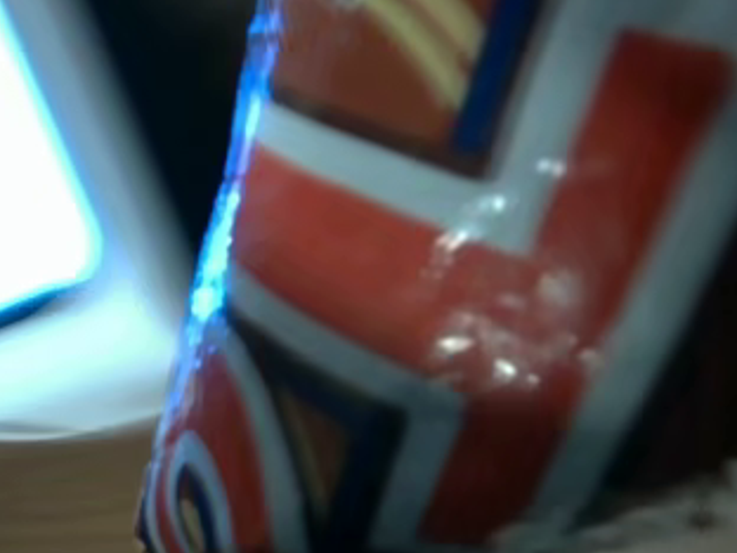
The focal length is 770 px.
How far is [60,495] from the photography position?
214 millimetres

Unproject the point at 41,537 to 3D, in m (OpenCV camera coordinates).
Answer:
(-0.099, 0.079, 0.216)

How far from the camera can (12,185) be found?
0.127m

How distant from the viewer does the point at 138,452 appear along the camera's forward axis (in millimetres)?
204

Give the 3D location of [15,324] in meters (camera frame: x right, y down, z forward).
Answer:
(-0.065, 0.009, 0.134)

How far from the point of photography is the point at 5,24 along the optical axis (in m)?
0.120

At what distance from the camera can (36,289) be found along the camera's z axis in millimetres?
131

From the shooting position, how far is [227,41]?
0.198 meters

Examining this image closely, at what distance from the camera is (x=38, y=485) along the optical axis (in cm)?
21.8

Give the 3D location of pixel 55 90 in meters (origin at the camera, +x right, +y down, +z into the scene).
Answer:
(-0.051, -0.030, 0.120)

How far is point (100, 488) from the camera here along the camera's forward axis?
0.209m

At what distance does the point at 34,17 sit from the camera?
11.8 cm
